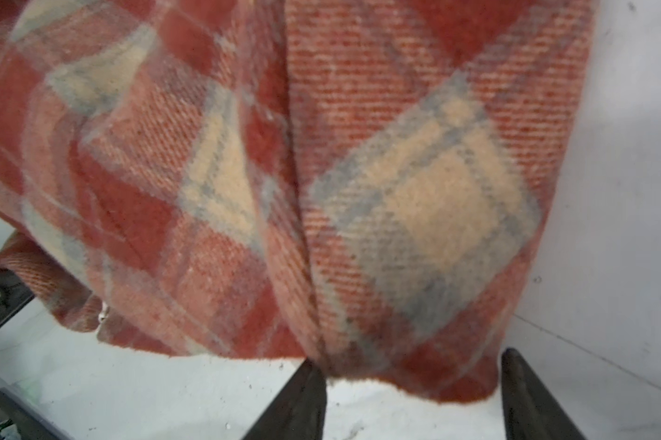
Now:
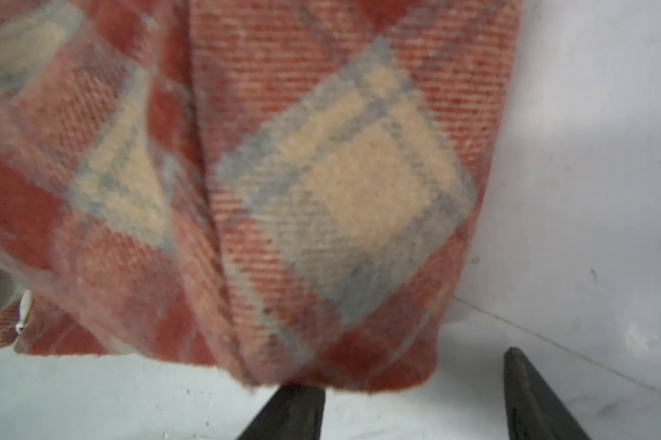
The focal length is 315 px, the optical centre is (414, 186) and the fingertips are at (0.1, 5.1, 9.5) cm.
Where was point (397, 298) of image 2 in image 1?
[466, 314]
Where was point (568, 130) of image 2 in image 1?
[640, 154]
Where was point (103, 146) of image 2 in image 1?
[198, 160]
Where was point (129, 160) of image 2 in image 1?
[219, 171]
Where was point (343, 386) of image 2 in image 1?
[414, 393]
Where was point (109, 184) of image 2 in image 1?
[207, 192]
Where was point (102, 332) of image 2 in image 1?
[194, 329]
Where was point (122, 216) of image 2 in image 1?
[220, 219]
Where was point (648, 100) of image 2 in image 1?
out of view
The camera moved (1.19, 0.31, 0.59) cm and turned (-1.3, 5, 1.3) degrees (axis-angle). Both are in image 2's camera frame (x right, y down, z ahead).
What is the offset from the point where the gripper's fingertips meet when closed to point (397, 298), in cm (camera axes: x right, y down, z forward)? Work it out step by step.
In image 1: (466, 314)
Lens distortion: small
With the camera's turn undone = (466, 314) rotated by (1.3, -5, -1.3) degrees = (441, 304)
Disparity in x = 441 − 397 = 44 px
Pixels from centre = 441 − 414 = 27 px
Depth = (focal length × move right − pixels from centre × move ahead) / disparity = (315 × 1.19 − 27 × 0.59) / 44 = (374.85 − 15.93) / 44 = 358.92 / 44 = 8.2 cm
Right of the camera ≈ -0.4 cm
Down from the camera ≈ 2.7 cm
Offset = (right, down, depth) − fingertips = (-0.4, 2.7, 8.2) − (0.1, 5.1, 9.5) = (-0.5, -2.4, -1.3) cm
Between the fingers? no
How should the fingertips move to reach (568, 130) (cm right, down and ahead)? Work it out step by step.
In image 1: (640, 154)
Lens distortion: small
With the camera's turn undone = (640, 154) rotated by (1.3, -5, -1.3) degrees = (600, 144)
Disparity in x = 600 − 568 = 32 px
Pixels from centre = 600 − 414 = 186 px
Depth = (focal length × move right − pixels from centre × move ahead) / disparity = (315 × 1.19 − 186 × 0.59) / 32 = (374.85 − 109.74) / 32 = 265.11 / 32 = 8.3 cm
Right of the camera = (x − centre x) × depth / focal length = (568 − 414) × 8.3 / 315 = 4.1 cm
Down from the camera = (y − centre y) × depth / focal length = (130 − 186) × 8.3 / 315 = -1.5 cm
Offset = (right, down, depth) − fingertips = (4.1, -1.5, 8.3) − (0.1, 5.1, 9.5) = (4.0, -6.6, -1.2) cm
Between the fingers? no
